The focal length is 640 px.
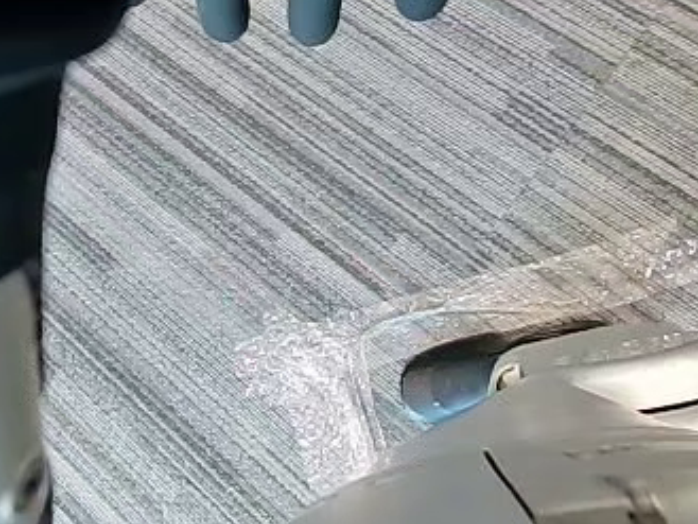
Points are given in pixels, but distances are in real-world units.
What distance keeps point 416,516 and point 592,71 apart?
1.769 ft

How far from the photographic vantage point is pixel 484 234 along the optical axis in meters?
0.59

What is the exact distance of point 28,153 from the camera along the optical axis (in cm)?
6.4

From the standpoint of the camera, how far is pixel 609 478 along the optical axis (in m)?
0.17

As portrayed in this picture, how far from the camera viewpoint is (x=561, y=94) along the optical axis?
595 mm

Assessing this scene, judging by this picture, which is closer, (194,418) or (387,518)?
(387,518)

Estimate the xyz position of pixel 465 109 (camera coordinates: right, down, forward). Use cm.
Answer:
(10.7, -14.3, 60.0)

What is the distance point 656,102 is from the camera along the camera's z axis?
589 millimetres

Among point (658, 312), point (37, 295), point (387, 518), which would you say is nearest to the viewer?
point (37, 295)

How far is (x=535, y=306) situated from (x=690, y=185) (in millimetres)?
166

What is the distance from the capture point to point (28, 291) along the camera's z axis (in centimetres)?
9.0

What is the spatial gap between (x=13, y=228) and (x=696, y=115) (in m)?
0.63

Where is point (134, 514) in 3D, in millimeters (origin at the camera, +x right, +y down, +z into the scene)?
(-201, 234, 608)

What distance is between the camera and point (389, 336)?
59.2 centimetres

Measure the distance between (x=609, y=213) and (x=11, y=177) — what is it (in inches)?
23.00

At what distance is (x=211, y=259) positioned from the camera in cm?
60.6

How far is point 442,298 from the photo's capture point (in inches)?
23.29

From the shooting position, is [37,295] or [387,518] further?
[387,518]

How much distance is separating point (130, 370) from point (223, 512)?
15.5 cm

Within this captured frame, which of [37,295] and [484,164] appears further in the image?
[484,164]

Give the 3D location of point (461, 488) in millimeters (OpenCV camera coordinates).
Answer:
(25, 52, 160)

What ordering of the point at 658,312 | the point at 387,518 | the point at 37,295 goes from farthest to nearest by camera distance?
the point at 658,312 > the point at 387,518 > the point at 37,295

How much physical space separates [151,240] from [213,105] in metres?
0.15
